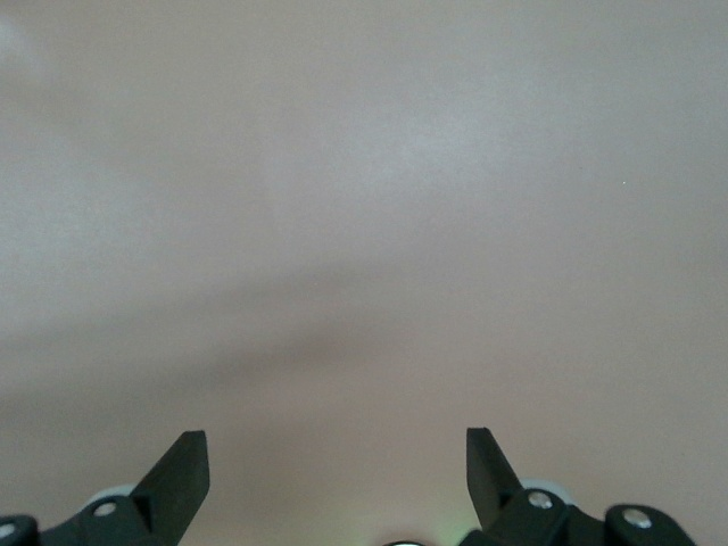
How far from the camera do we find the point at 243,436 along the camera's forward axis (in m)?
0.687

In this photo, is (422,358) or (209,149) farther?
(422,358)

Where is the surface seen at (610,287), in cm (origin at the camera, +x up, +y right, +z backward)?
(-1.8, 35.8, -64.4)

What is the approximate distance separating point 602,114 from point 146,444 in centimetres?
83.6

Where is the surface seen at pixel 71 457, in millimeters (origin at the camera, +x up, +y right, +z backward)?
(-290, -469, -691)

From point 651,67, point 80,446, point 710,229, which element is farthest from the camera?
point 80,446

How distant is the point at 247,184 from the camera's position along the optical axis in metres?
0.619

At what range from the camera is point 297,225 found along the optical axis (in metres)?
0.630

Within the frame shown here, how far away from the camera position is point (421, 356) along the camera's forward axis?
2.178 feet

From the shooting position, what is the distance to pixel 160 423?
683mm

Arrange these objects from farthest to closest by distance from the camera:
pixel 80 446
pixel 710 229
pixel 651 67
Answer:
pixel 80 446
pixel 710 229
pixel 651 67

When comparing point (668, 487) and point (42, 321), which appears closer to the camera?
point (42, 321)

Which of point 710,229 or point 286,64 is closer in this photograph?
point 286,64

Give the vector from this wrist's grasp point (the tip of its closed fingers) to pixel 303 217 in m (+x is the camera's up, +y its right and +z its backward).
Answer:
(0.141, -0.080, -0.464)

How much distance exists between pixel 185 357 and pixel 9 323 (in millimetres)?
265

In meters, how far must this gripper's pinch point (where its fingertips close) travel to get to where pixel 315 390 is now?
0.528

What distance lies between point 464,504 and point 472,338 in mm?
282

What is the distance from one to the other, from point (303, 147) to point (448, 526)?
2.093ft

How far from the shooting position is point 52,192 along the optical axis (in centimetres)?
61.8

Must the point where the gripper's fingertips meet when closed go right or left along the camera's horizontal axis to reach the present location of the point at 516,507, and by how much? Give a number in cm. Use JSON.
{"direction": "right", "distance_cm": 4.7}

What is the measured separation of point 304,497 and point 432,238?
46.2 centimetres

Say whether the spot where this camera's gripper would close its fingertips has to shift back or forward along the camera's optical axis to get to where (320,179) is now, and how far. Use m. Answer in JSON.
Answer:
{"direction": "forward", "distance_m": 0.454}

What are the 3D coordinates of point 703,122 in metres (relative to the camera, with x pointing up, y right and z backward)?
(0.210, 0.464, -0.601)

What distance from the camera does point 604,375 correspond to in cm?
66.8

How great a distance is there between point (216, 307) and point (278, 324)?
94 millimetres

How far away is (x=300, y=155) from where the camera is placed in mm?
612

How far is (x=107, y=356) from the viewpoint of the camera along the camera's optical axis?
2.173 ft
